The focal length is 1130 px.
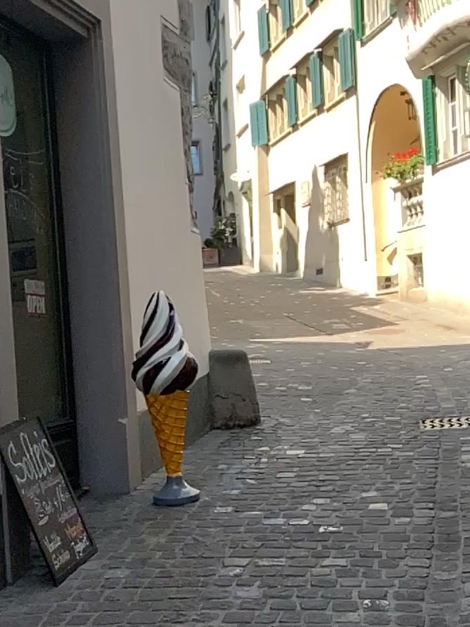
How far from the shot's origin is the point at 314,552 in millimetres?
4185

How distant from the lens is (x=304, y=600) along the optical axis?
12.1 ft

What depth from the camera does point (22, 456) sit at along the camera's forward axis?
426 centimetres

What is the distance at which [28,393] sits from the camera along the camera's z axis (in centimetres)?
460
